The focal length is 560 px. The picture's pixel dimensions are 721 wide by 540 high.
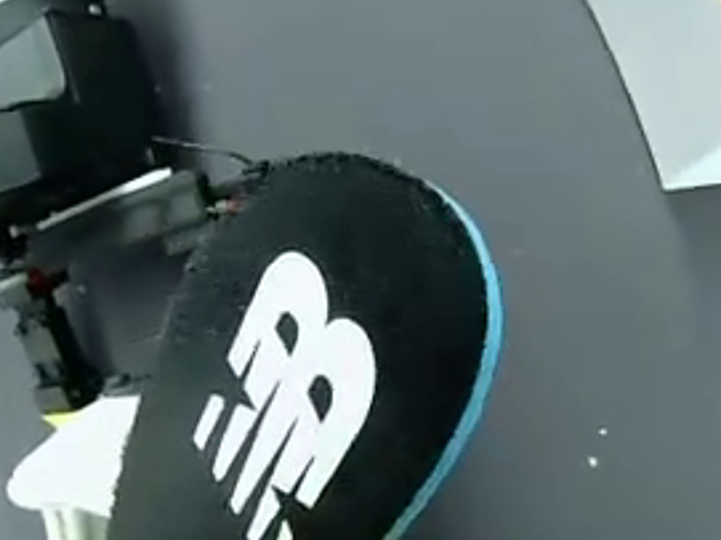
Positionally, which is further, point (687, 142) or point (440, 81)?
point (440, 81)

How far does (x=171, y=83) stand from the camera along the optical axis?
0.893 ft

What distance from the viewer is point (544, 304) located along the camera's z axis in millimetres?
234

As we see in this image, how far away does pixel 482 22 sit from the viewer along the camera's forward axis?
258mm

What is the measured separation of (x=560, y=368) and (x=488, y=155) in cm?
9.7

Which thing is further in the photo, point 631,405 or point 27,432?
point 27,432

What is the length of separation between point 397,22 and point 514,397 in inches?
7.25

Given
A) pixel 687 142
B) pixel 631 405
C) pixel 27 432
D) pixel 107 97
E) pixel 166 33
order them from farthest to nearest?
pixel 166 33
pixel 27 432
pixel 631 405
pixel 687 142
pixel 107 97

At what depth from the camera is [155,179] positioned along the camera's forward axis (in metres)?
0.17

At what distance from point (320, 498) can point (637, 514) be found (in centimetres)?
18.9

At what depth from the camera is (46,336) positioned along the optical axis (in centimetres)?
21.1

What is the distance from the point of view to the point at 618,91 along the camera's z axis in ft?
0.80

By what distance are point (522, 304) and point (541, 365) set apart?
0.089 feet

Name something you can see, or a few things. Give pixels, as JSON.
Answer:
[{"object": "insole", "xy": [309, 395]}]

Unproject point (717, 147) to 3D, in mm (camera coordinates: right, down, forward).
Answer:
(137, -53, 182)

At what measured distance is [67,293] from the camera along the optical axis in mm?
261

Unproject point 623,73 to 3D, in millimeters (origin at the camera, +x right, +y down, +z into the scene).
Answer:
(128, -99, 240)

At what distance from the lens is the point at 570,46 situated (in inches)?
9.89
